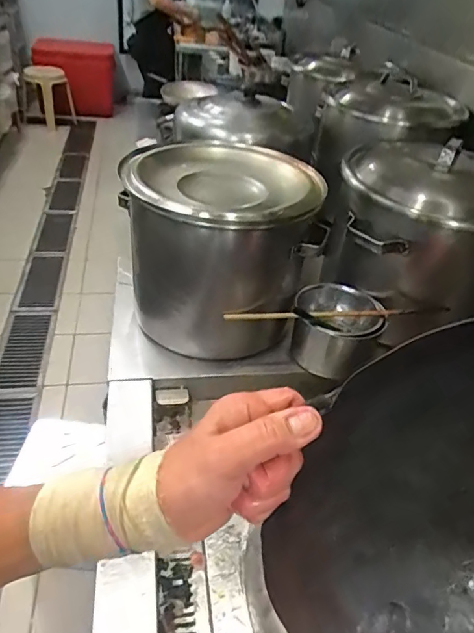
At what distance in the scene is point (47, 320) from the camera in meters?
2.23

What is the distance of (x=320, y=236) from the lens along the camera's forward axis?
2.945 ft

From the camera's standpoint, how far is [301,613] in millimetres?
414

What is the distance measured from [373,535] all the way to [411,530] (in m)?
0.04

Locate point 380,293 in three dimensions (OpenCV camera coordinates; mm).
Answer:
(283, -46, 932)

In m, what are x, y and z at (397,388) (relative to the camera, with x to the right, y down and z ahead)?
(0.130, 0.059, 0.381)

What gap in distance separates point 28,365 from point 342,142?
5.277ft

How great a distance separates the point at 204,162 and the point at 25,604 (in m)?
1.25

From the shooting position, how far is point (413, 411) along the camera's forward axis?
40.9cm

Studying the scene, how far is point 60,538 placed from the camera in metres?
0.33

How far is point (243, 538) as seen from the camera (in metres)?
0.73

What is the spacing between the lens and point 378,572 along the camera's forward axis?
0.48 m

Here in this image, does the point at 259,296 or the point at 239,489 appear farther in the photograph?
the point at 259,296

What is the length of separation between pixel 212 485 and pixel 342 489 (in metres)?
0.19

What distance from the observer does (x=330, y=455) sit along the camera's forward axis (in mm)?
410

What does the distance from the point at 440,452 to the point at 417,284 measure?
52.1 centimetres

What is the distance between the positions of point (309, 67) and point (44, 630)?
5.900ft

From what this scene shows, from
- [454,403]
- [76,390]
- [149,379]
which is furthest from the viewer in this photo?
[76,390]

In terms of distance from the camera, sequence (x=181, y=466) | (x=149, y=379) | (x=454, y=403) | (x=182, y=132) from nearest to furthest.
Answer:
(x=181, y=466) → (x=454, y=403) → (x=149, y=379) → (x=182, y=132)

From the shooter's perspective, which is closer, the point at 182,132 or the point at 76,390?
the point at 182,132

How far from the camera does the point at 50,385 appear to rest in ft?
6.40

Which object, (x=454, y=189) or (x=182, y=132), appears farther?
(x=182, y=132)

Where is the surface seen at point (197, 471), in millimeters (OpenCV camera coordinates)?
(-24, 94, 286)
